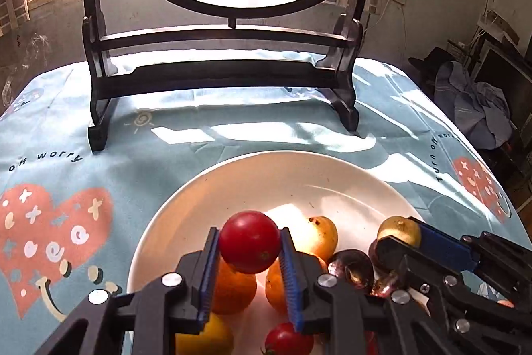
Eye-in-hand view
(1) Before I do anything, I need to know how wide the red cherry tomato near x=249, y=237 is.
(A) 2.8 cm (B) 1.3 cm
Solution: A
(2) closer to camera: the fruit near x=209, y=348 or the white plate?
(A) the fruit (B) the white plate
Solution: A
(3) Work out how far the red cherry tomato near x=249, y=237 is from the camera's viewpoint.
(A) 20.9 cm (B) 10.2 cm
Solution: B
